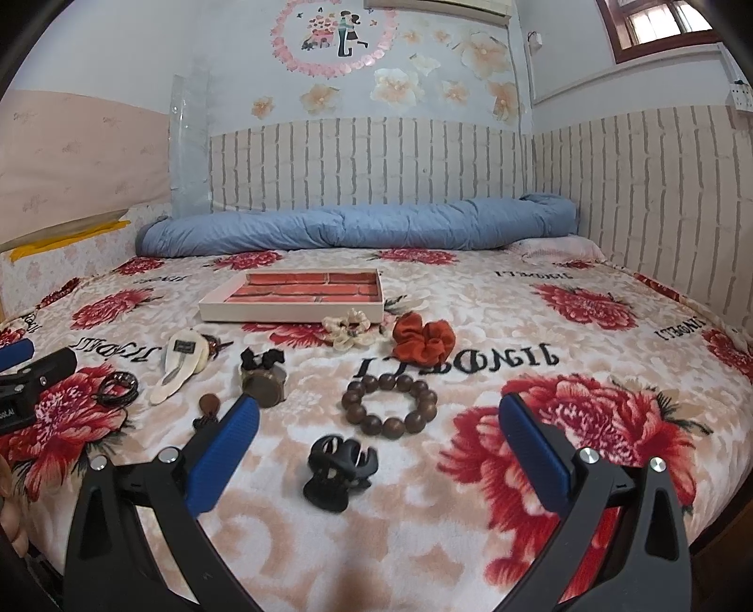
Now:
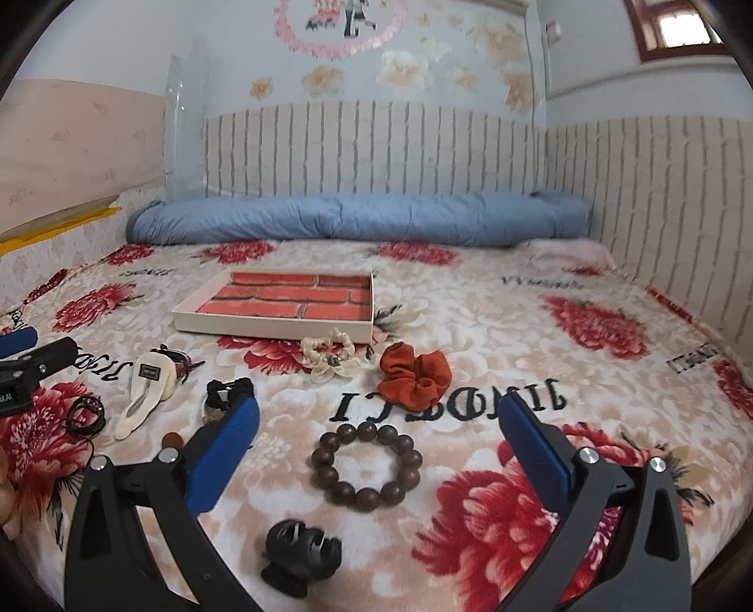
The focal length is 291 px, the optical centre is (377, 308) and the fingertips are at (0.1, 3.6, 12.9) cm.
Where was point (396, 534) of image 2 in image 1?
[421, 454]
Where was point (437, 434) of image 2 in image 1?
[448, 383]
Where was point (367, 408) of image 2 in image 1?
[385, 367]
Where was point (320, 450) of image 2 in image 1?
[349, 393]
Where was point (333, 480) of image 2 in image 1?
[362, 415]
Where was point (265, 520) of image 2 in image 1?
[305, 448]
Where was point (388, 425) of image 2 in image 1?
[405, 375]
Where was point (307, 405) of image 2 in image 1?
[332, 367]
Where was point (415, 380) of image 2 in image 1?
[425, 342]
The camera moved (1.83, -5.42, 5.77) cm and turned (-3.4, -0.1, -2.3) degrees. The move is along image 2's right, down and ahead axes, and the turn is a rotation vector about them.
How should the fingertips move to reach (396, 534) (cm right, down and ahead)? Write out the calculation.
Match in image 1: (421, 454)
Lens distortion: too large to triangulate
Estimated depth ≈ 15.9 cm
Right of the camera ≈ 1.3 cm
Down from the camera ≈ 15.9 cm
From the fingertips = (right, down, depth) − fingertips = (1.3, 15.9, 15.9) − (0.1, 3.6, 12.9) = (1.2, 12.3, 3.0) cm
Between the fingers? no
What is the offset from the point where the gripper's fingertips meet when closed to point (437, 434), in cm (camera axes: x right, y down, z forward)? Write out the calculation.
Match in image 1: (448, 383)
Lens distortion: too large to triangulate
Estimated depth ≈ 26.0 cm
Right of the camera ≈ 5.9 cm
Down from the camera ≈ 12.2 cm
From the fingertips = (right, down, depth) − fingertips = (5.9, 12.2, 26.0) − (0.1, 3.6, 12.9) = (5.8, 8.6, 13.1) cm
Between the fingers? no
